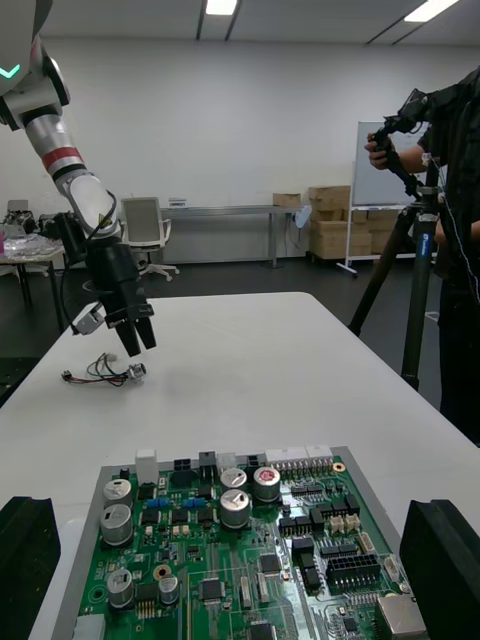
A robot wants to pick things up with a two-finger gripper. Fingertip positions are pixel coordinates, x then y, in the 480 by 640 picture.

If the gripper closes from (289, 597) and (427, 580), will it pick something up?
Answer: No

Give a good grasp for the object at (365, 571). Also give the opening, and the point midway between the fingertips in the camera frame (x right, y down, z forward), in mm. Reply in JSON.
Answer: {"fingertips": [[344, 549], [365, 595]], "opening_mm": 26, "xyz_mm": [65, 137, 212]}

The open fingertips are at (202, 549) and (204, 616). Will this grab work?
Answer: No

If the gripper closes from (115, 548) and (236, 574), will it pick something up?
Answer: No

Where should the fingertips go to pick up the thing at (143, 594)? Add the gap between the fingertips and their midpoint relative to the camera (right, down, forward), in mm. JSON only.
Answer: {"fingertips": [[133, 624], [146, 569]], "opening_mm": 28, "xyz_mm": [-49, 142, 201]}

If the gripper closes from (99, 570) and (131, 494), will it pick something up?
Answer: No

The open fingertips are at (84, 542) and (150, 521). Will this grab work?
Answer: Yes

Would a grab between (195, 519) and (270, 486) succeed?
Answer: No

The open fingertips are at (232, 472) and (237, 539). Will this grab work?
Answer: Yes

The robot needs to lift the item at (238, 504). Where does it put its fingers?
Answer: [[226, 551], [233, 464]]

